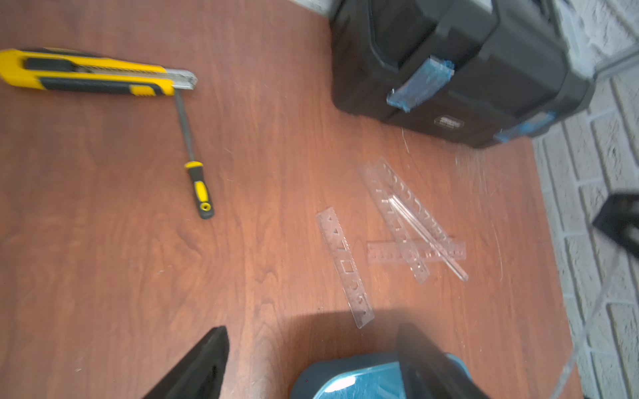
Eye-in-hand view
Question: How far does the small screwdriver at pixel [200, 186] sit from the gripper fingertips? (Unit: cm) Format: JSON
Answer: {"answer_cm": 20.7}

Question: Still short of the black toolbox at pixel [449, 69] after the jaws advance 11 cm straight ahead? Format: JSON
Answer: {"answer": true}

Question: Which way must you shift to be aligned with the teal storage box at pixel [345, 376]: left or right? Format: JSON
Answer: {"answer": "right"}

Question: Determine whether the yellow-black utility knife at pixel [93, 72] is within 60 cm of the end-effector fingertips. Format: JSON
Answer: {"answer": true}

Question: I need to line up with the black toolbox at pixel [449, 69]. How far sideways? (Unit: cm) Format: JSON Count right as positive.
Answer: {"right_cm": 16.7}

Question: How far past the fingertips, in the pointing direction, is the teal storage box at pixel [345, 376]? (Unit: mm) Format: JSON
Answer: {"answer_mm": 69}

